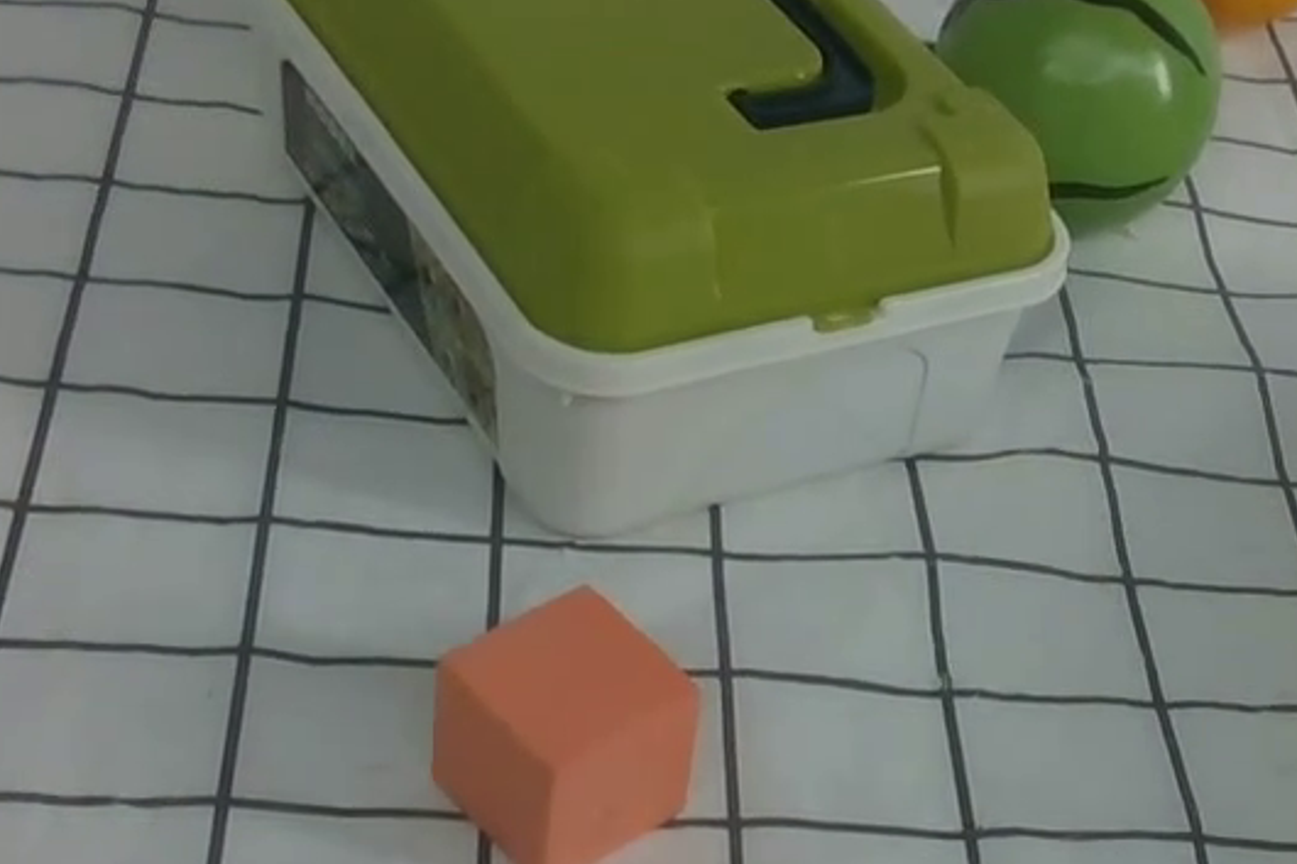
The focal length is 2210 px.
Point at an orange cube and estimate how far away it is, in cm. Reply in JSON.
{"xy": [564, 728], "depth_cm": 40.2}
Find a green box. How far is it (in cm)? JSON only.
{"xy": [706, 152], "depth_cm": 44.0}
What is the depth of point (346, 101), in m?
0.482
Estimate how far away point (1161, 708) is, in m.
0.487
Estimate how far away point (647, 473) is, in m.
0.476
